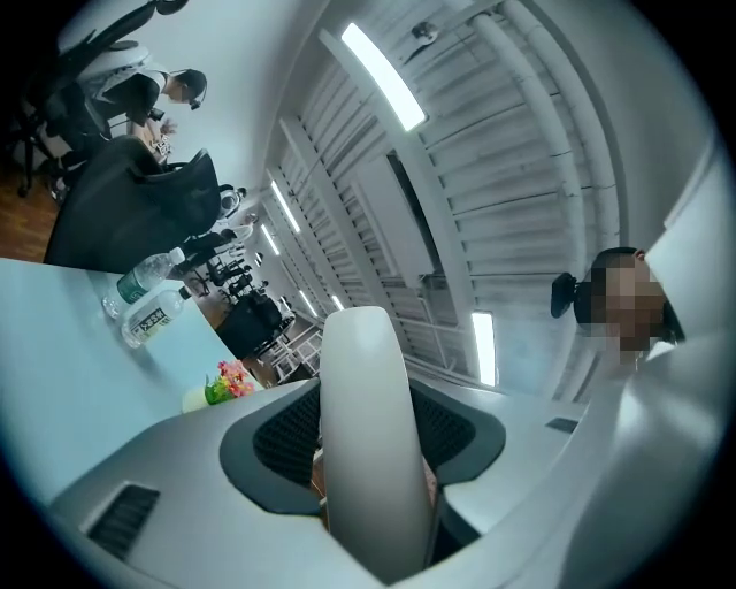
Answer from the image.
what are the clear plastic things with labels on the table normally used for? holding drinks
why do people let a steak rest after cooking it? resting helps it hold on to its juices when you cut it.
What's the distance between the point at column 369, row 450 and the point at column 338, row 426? Approx. 2.0 centimeters.
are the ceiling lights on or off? they're on
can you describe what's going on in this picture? it's a fisheye view of an office-like room, with part of a pale device filling the bottom of the frame. a light-coloured table on the left holds two plastic bottles and a small pot of pink flowers, with black chairs and people beyond it. someone with a blurred face is on the right, under a white ribbed ceiling with pipes.
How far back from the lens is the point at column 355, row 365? Approx. 9.1 centimeters.
